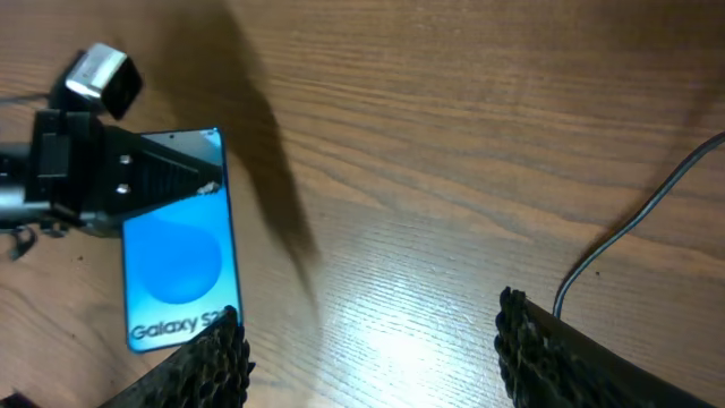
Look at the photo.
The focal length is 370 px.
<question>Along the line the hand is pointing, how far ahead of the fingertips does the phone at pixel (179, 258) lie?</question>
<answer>Roughly 0.144 m ahead of the tips.</answer>
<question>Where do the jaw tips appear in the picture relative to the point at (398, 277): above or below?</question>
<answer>The jaw tips appear below the point at (398, 277) in the picture.</answer>
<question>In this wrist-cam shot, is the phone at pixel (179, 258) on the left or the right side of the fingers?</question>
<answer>Left.</answer>
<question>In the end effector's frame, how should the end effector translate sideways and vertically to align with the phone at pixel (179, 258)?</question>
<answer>Move the gripper 0.127 m left and 0.072 m down.</answer>
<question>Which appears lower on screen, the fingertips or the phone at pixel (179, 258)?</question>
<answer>In the 2D image, the fingertips appear lower than the phone at pixel (179, 258).</answer>
